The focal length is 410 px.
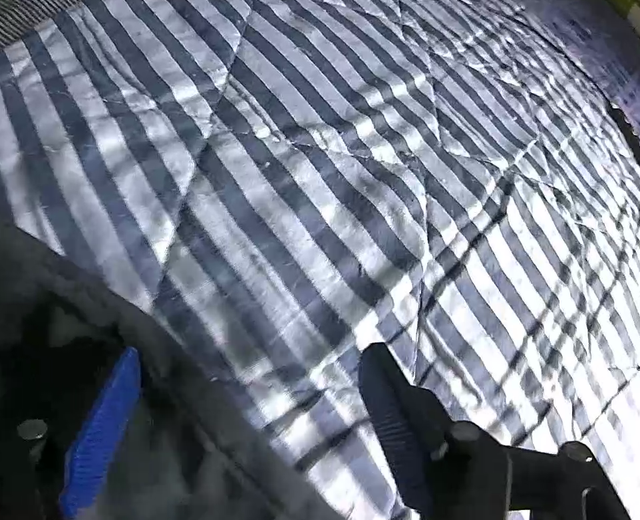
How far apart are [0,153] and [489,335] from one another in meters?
0.210

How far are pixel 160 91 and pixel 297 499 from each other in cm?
16.4

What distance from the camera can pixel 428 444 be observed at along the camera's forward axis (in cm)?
7.9

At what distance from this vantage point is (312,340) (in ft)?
0.437

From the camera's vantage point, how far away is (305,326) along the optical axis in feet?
0.441

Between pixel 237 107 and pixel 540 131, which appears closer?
pixel 237 107

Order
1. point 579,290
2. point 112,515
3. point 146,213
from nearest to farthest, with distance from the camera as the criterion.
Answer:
point 112,515
point 146,213
point 579,290

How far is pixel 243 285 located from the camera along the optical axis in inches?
5.24

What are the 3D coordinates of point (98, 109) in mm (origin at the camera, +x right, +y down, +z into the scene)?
(-89, -62, 141)

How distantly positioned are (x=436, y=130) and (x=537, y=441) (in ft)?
0.496

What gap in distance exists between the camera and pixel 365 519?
115 millimetres

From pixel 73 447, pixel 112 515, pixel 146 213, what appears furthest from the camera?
pixel 146 213

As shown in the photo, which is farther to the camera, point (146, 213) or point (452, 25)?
point (452, 25)

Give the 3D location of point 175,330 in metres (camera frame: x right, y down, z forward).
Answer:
(-0.045, 0.022, 0.121)

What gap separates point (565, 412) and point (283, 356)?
0.135m

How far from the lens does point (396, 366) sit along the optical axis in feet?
0.338

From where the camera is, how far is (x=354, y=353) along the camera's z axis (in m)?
0.136

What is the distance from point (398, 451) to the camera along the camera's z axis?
8.8cm

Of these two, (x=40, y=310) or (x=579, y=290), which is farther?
(x=579, y=290)

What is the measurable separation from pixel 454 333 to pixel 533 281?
0.184ft

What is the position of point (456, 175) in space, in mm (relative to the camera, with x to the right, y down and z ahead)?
(65, -38, 182)

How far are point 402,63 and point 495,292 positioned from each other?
13.0 centimetres

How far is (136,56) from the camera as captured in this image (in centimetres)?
15.7
